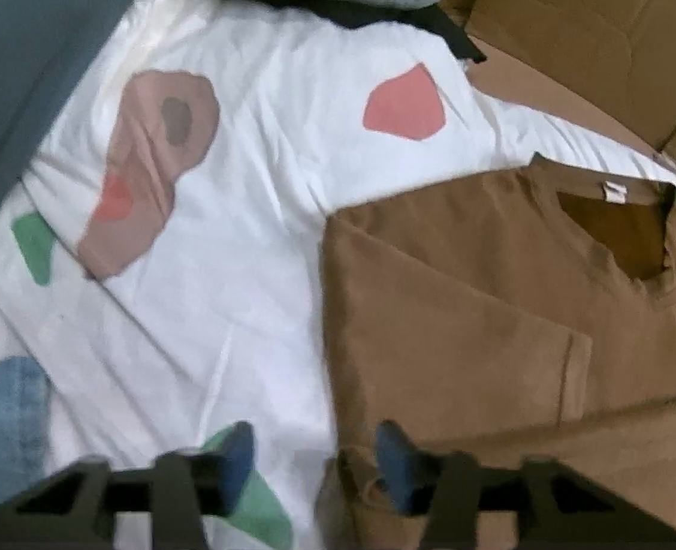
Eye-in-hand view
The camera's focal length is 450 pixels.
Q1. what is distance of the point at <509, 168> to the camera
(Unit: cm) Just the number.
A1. 30.6

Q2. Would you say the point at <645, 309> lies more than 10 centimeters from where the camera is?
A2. Yes.

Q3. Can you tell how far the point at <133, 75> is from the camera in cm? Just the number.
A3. 25.6

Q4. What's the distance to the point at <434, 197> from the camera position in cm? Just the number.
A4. 27.4

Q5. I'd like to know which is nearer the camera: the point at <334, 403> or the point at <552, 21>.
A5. point at <334, 403>

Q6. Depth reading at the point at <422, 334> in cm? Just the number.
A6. 23.9

